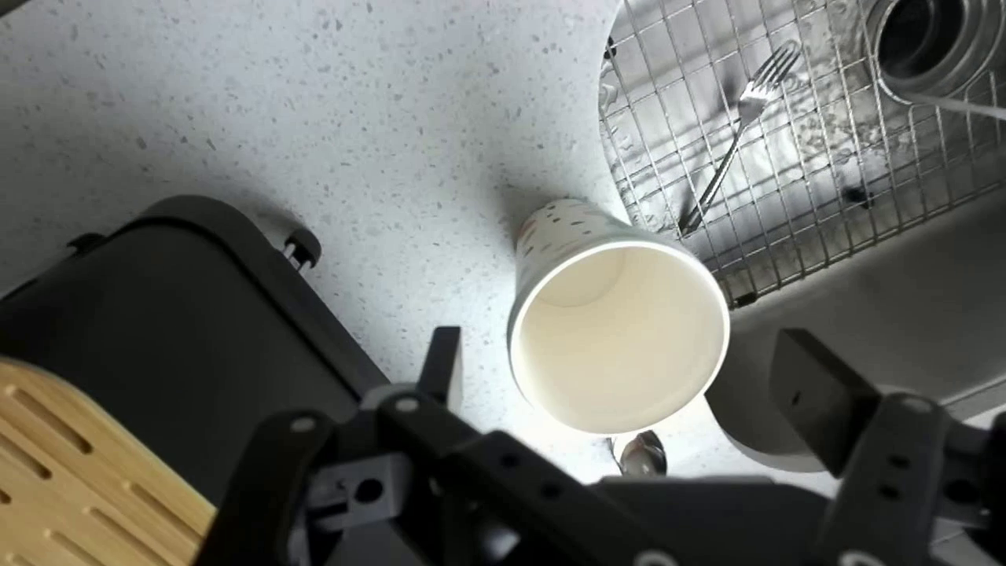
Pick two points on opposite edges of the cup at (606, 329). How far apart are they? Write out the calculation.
True span ≈ 8.9 cm
Edge pixels: (563, 424), (650, 233)
Span in pixels = √((650 - 563)² + (424 - 233)²) = 210 px
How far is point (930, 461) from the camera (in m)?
0.092
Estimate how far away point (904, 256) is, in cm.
59.4
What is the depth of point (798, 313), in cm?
59.6
